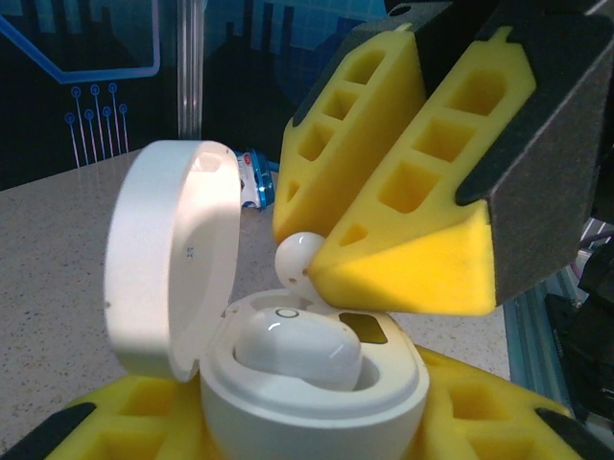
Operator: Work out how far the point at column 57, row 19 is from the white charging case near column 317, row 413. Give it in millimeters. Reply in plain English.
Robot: Straight-line distance, the point at column 57, row 19 to the white charging case near column 317, row 413: 700 mm.
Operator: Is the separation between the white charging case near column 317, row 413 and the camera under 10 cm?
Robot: yes
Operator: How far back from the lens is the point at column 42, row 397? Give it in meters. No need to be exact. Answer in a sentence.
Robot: From where the picture was taken, the point at column 42, row 397 is about 0.28 m away.
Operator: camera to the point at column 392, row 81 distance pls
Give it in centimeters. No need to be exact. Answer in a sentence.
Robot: In this image, the depth of the point at column 392, row 81 is roughly 9 cm.
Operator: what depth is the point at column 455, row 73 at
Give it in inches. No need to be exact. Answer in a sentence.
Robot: The camera sees the point at column 455, row 73 at a depth of 3 in.
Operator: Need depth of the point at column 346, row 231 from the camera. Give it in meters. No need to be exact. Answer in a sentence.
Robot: The point at column 346, row 231 sits 0.08 m from the camera.
